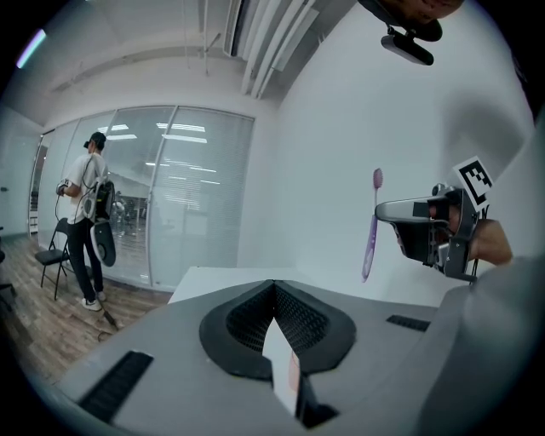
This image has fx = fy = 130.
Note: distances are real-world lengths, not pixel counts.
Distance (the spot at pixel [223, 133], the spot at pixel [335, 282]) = 183.0 centimetres
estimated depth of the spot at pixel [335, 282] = 48.1 centimetres
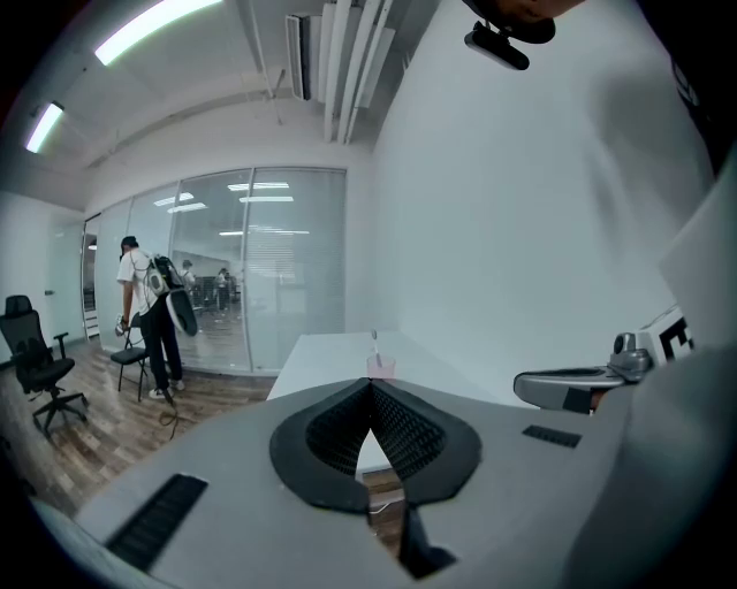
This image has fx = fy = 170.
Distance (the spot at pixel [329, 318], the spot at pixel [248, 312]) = 90.0 centimetres
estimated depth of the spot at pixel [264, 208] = 159.8 centimetres
